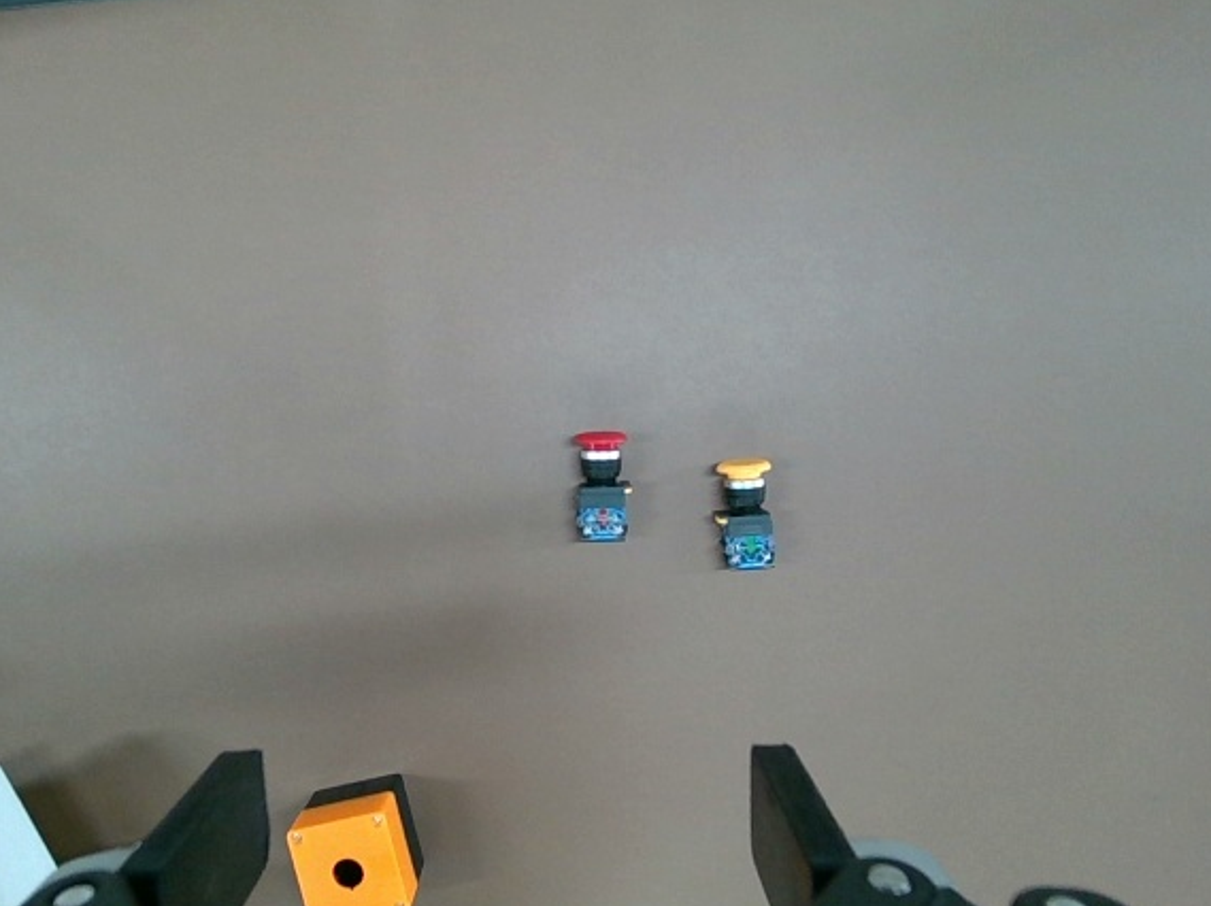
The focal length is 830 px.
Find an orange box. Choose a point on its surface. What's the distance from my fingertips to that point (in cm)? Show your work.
Where the fingertips would meet: pixel (508, 762), depth ≈ 16.4 cm
Orange box: pixel (352, 841), depth ≈ 57.2 cm
Forward = object depth - fingertip depth = 57.2 - 16.4 = 40.8 cm
Right of the fingertips ≈ -13.6 cm
Down from the fingertips ≈ 20.5 cm
Distance = √(forward² + right² + down²) = √(40.8² + (-13.6)² + 20.5²) = 47.6 cm
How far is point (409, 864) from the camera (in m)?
0.595
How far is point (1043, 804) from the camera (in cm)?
63.1
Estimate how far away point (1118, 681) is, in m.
0.623
